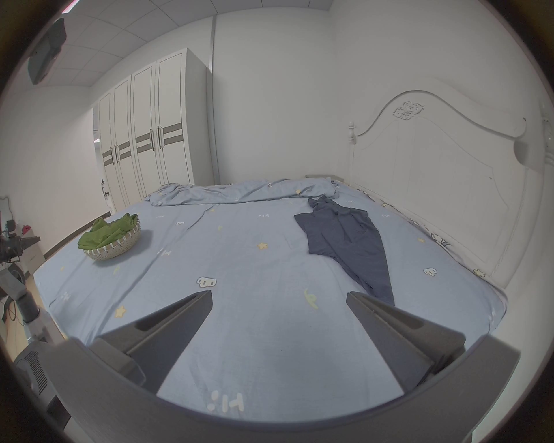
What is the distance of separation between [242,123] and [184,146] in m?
0.749

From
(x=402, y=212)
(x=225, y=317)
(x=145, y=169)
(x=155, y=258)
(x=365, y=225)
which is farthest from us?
(x=145, y=169)

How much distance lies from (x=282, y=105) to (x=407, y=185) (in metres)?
1.605

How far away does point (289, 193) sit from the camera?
93.7cm

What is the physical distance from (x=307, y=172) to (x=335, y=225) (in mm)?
1425

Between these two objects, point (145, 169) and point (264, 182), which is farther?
point (145, 169)

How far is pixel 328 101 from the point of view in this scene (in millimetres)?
1444

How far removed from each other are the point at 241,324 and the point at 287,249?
0.255m

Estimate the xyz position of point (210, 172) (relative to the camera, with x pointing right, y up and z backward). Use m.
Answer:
(-0.839, 0.619, -1.741)

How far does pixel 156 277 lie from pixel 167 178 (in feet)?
4.945

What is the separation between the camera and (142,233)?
0.544 m

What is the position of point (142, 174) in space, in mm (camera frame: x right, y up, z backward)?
(-1581, 563, -1345)

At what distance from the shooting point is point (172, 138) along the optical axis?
47.29 inches

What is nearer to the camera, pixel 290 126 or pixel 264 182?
pixel 264 182

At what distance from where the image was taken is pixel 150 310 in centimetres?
23.3

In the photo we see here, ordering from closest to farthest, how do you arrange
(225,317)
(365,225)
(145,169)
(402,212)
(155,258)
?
(225,317) → (155,258) → (365,225) → (402,212) → (145,169)

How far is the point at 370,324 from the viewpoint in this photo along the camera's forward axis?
63 mm

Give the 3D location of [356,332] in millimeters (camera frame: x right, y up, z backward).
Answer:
(140, -193, -206)

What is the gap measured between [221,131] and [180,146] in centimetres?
60.7

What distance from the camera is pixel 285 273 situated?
35.8cm

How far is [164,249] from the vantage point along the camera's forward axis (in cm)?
44.3

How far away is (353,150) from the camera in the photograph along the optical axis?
44.29 inches

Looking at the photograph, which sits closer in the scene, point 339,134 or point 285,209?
point 285,209
